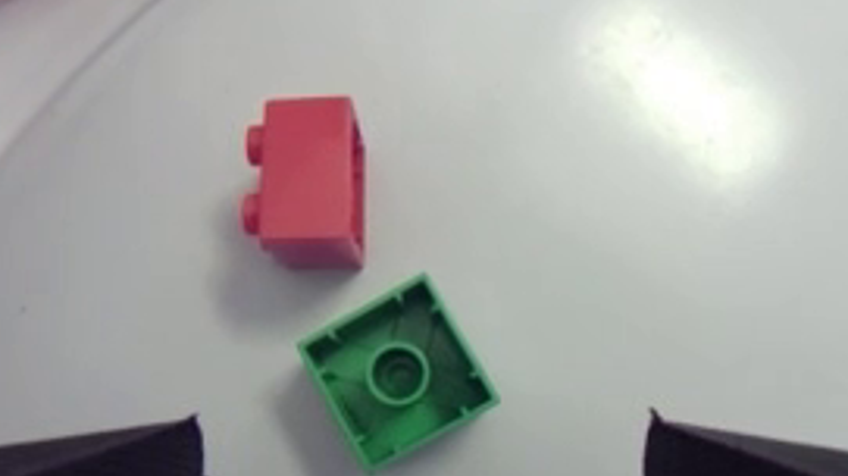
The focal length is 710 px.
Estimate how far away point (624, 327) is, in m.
0.168
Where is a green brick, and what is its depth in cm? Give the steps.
Position in the image: (392, 364)
Edge pixels: (362, 310), (433, 439)
Size in pixels = √((433 − 362)² + (439 − 310)²) = 147 px
True size ≈ 3.2 cm
Depth = focal length × true size / size in pixels = 710 × 3.2 / 147 = 15.5 cm
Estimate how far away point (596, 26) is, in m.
0.185
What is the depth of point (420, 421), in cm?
15.4
